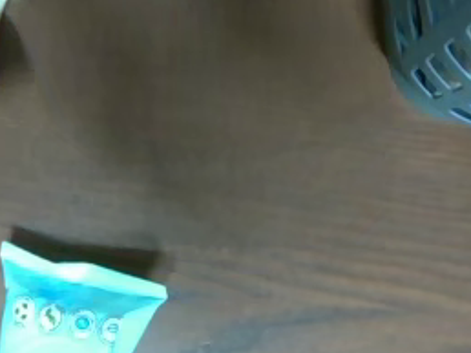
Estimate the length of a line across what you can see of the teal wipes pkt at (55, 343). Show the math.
Actual size ≈ 6.2 cm
Edges: (0, 339), (133, 350)
Apparent size = sqrt((133 - 0)^2 + (350 - 339)^2) = 133 px
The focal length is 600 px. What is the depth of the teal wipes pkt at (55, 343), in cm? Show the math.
Depth = focal length * actual size / apparent size = 600 * 6.2 / 133 = 28.0 cm
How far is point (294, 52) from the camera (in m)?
0.335
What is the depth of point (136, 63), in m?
0.333
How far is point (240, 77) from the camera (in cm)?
33.2
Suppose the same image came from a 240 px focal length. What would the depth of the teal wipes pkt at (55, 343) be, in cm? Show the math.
Depth = focal length * actual size / apparent size = 240 * 6.2 / 133 = 11.2 cm
